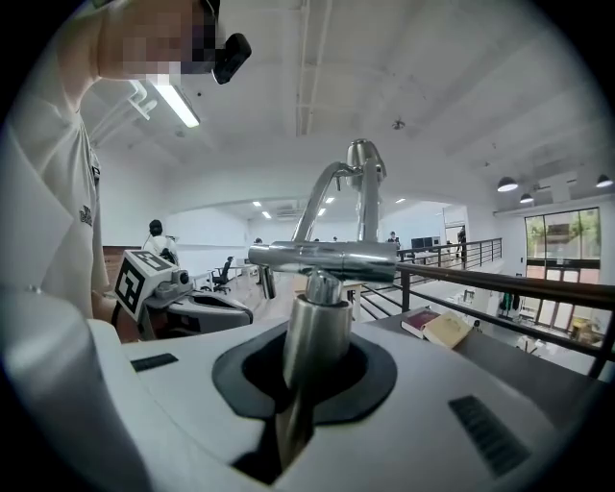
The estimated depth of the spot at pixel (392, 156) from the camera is 2.6 meters.
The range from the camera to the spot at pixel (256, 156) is 2.5 meters.
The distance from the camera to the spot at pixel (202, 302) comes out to 0.2 meters.
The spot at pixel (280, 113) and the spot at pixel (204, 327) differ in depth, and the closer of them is the spot at pixel (204, 327).
